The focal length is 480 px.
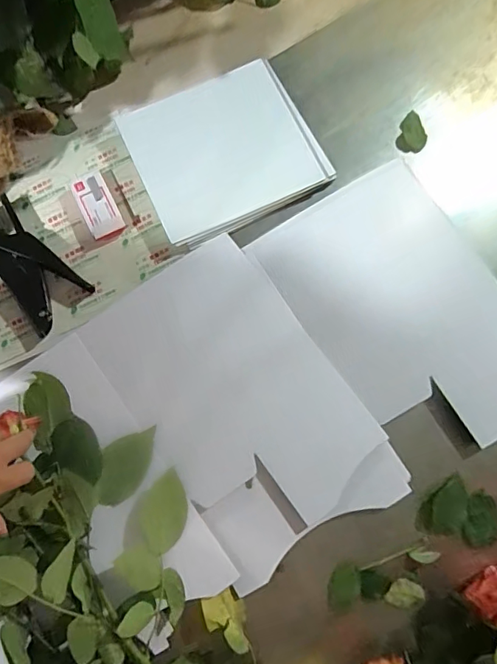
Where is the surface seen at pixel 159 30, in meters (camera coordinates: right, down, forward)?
(-0.118, -0.369, 0.589)

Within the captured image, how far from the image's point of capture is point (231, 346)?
1.600 ft

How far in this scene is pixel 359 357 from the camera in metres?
0.503

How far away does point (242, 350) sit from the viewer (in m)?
0.487

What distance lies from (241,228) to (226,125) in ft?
0.375

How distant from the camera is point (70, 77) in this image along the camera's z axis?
520 mm

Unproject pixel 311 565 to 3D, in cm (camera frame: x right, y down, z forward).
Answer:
(5.2, 22.0, 46.7)

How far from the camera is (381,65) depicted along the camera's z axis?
0.590 metres

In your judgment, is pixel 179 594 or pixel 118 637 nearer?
pixel 118 637

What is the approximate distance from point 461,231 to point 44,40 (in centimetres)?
46.3

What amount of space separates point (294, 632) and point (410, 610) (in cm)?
11.0

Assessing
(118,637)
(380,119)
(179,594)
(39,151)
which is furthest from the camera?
(380,119)

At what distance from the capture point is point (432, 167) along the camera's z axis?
22.48 inches

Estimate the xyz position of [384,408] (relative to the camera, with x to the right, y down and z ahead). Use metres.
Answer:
(0.122, 0.075, 0.496)

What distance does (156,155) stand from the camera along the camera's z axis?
522 mm

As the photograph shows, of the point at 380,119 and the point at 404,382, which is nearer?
the point at 404,382

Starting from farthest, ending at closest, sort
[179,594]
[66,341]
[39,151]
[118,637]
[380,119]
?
1. [380,119]
2. [39,151]
3. [66,341]
4. [179,594]
5. [118,637]

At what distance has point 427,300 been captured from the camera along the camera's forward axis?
53.0 cm

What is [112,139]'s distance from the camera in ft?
1.729

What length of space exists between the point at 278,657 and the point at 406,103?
0.589 metres

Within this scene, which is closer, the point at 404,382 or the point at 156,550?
the point at 156,550

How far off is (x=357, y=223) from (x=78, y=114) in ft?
1.135

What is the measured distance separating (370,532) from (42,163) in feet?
1.685
